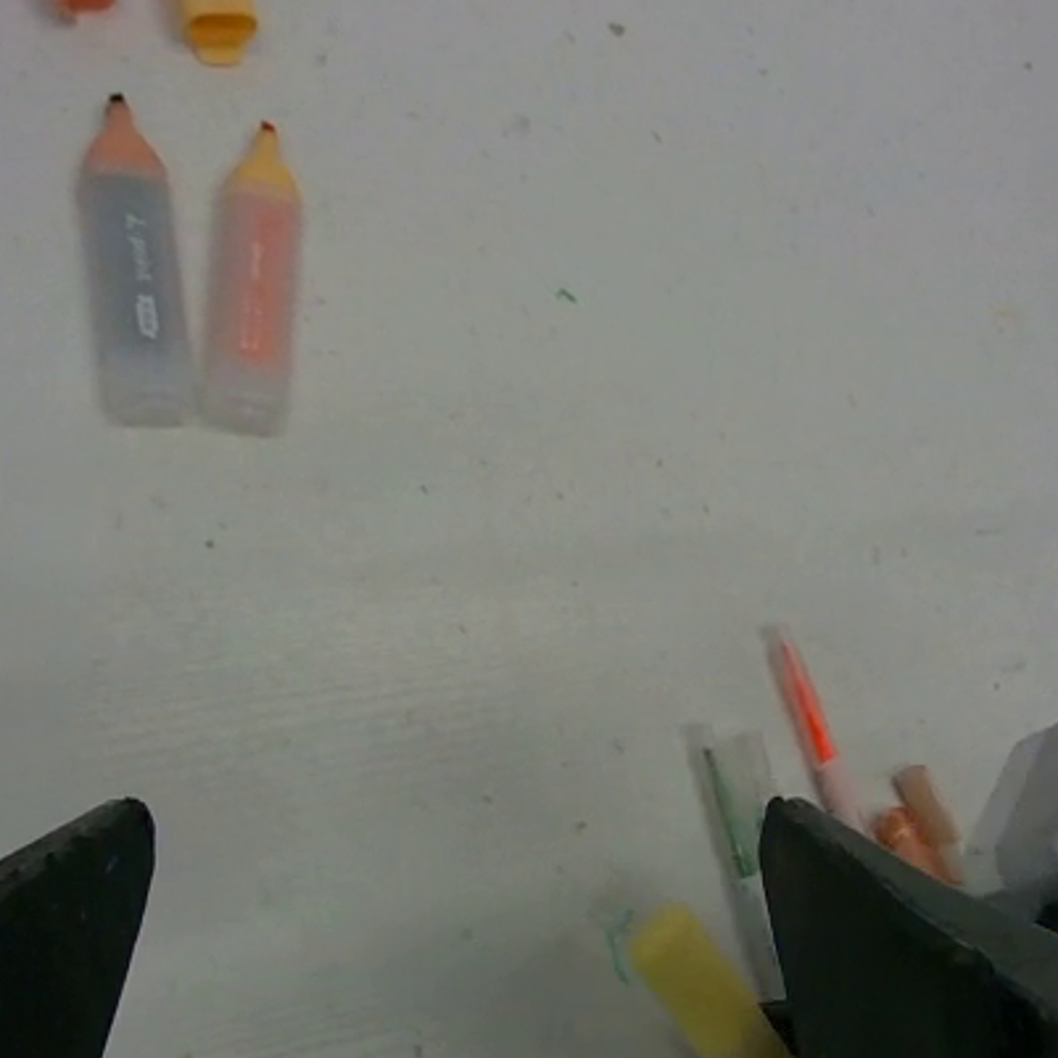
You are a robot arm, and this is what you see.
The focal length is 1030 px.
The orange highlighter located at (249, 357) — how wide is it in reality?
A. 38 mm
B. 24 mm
B.
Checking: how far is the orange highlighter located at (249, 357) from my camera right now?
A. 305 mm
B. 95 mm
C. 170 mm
A.
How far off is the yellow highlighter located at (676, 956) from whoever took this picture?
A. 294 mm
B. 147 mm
A.
